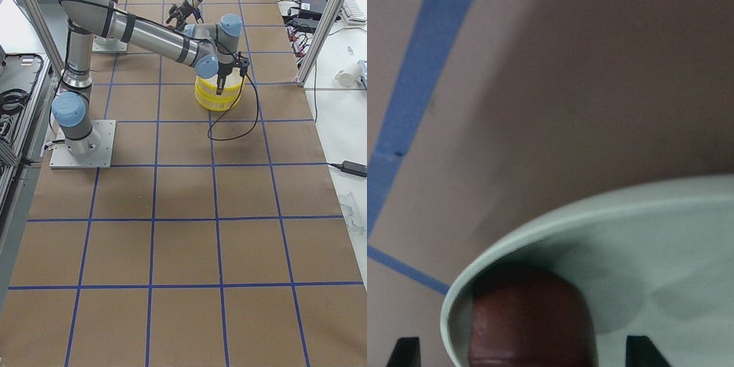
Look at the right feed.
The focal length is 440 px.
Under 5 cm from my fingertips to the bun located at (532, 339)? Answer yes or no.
Yes.

